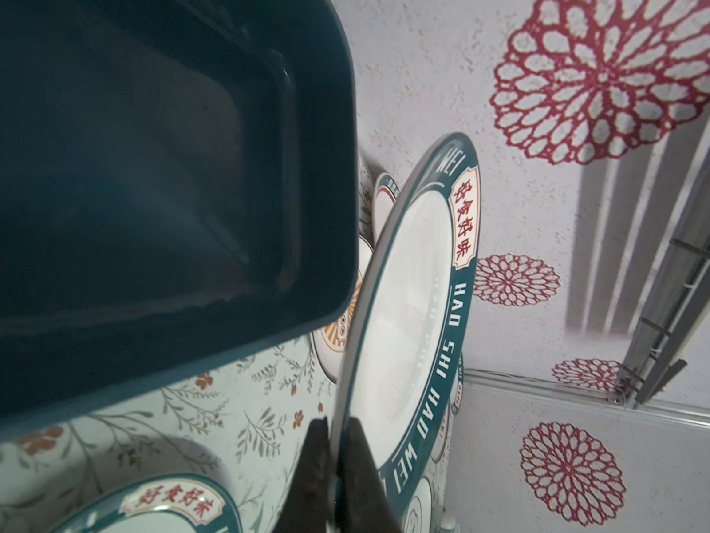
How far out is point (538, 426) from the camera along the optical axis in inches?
34.47

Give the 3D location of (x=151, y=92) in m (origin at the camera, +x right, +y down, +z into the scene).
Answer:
(-0.130, -0.103, 0.179)

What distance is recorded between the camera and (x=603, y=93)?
0.34 meters

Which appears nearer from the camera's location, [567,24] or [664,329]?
[567,24]

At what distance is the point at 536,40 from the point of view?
0.32 meters

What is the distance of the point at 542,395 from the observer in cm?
90.5

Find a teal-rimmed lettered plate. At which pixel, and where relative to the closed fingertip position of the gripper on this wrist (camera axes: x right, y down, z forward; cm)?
(400, 313), offset (3.0, -2.8, 6.1)

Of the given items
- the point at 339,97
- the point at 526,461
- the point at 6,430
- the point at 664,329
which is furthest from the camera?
the point at 526,461

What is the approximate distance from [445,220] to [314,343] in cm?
18.8

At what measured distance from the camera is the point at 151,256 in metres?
0.18

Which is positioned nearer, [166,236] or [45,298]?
[45,298]

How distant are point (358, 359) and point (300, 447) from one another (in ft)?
0.93

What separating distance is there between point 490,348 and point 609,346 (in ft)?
0.84

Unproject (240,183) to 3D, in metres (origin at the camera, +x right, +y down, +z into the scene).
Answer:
(-0.095, -0.063, 0.236)

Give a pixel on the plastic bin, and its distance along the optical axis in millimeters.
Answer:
(330, 194), 280 millimeters

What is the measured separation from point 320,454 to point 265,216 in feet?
0.71

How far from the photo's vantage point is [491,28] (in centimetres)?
32.3

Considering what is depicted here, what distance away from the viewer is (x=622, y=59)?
1.045 ft

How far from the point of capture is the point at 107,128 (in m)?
0.16
